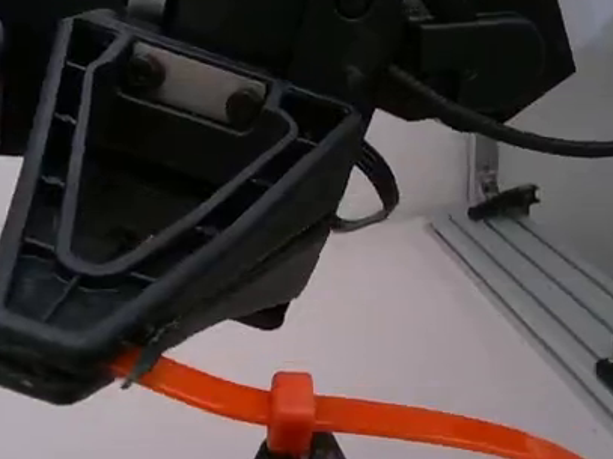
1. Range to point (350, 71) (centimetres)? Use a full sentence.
The camera is separated from point (350, 71) by 12.5 cm.
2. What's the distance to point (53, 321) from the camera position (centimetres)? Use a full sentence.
The camera is separated from point (53, 321) by 6.6 cm.
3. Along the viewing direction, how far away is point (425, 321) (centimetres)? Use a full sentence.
Point (425, 321) sits 71.3 cm from the camera.
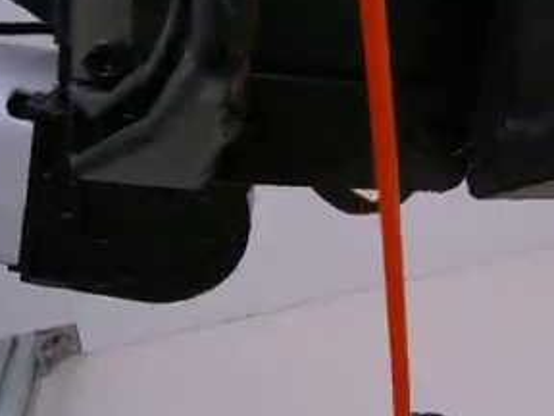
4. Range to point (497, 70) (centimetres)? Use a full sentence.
The camera is separated from point (497, 70) by 13.5 cm.
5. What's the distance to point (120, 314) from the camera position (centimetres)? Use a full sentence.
The camera is separated from point (120, 314) by 85.8 cm.
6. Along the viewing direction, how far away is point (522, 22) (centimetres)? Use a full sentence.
Point (522, 22) sits 12.5 cm from the camera.
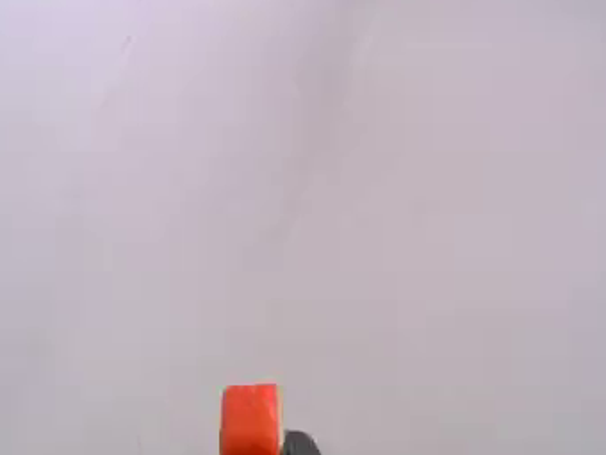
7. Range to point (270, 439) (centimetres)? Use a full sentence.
The camera is separated from point (270, 439) by 7.2 cm.
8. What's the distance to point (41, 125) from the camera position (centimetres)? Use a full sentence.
The camera is separated from point (41, 125) by 49.0 cm.
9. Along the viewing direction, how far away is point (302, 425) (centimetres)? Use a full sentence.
Point (302, 425) sits 100.1 cm from the camera.
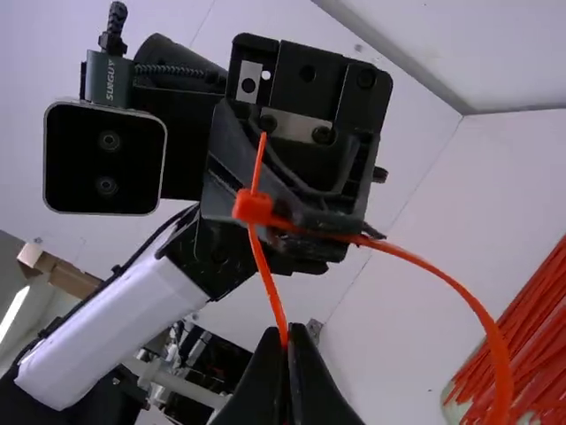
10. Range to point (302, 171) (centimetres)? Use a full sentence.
The camera is separated from point (302, 171) by 12.9 cm.
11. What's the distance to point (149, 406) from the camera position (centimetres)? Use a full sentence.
The camera is separated from point (149, 406) by 37.0 cm.
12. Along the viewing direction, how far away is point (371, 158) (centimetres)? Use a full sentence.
Point (371, 158) sits 12.1 cm from the camera.
